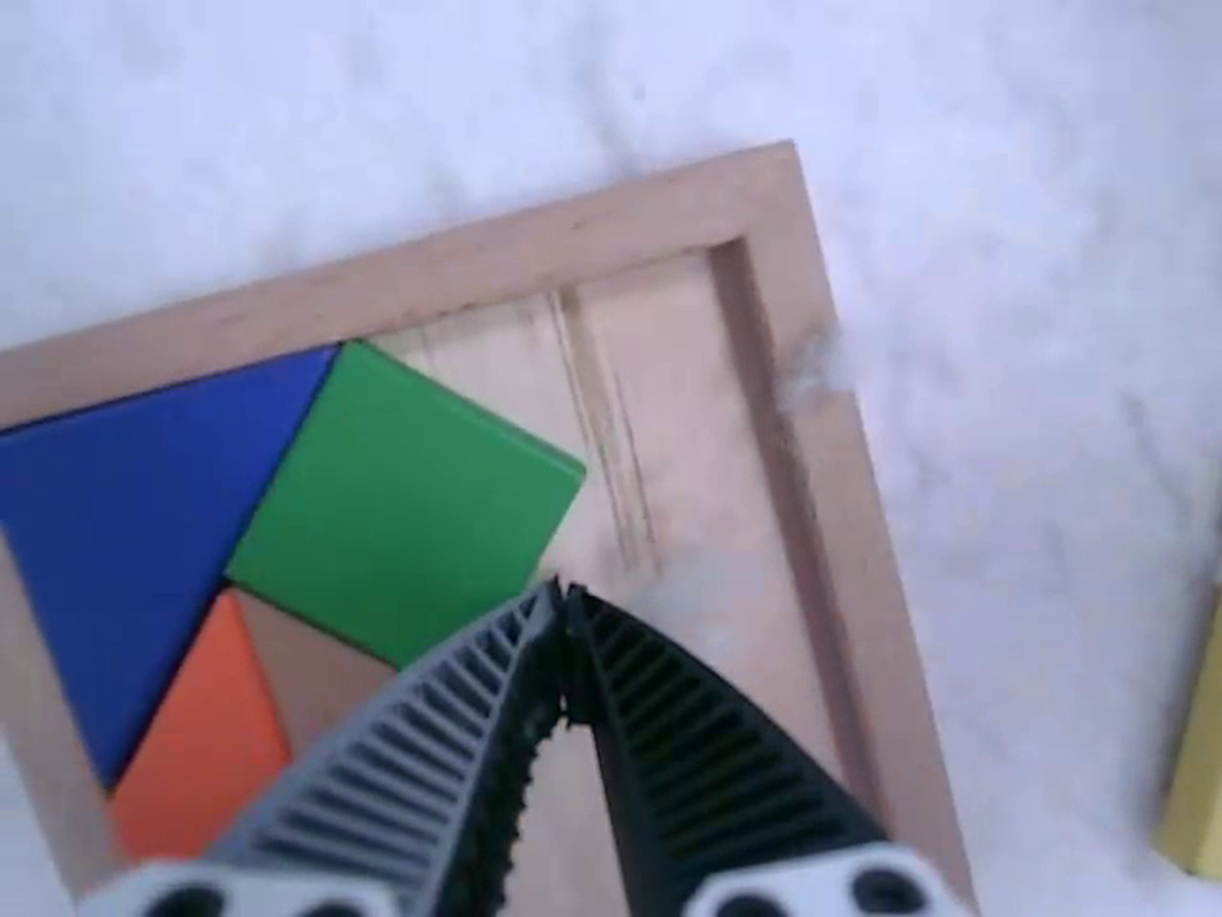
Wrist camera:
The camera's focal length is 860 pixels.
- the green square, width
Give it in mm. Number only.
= 35
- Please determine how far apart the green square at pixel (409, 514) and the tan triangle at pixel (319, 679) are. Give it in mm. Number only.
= 25
